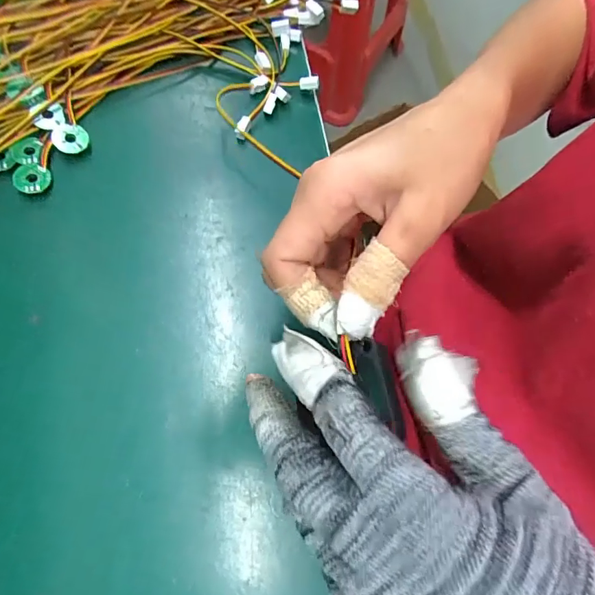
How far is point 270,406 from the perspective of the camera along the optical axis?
0.572ft

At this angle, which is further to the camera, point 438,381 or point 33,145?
point 33,145

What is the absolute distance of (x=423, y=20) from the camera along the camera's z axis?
128.5 centimetres

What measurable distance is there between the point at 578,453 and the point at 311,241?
0.614 feet

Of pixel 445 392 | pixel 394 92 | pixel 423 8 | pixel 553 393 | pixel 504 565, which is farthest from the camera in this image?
pixel 394 92

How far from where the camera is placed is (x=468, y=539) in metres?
0.128

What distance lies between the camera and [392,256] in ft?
0.569

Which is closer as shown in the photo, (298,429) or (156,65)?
(298,429)

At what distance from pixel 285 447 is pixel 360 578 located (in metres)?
0.045

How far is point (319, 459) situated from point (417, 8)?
1.418 metres

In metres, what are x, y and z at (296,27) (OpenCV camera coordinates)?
(-0.001, -0.205, 0.330)

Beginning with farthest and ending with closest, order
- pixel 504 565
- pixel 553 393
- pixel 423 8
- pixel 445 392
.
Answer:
1. pixel 423 8
2. pixel 553 393
3. pixel 445 392
4. pixel 504 565

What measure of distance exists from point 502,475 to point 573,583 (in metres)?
0.032

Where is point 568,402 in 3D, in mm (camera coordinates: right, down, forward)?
(148, 57, 250)

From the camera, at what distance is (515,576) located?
5.06 inches

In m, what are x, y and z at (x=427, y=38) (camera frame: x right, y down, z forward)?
(0.400, -0.796, 1.346)

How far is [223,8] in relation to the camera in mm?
321

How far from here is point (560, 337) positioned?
253 millimetres

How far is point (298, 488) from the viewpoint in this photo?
153 millimetres

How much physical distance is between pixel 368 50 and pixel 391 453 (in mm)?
1286

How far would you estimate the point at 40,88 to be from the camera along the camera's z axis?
281 millimetres

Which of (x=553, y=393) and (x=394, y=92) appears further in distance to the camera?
(x=394, y=92)

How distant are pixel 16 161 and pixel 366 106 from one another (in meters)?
1.238
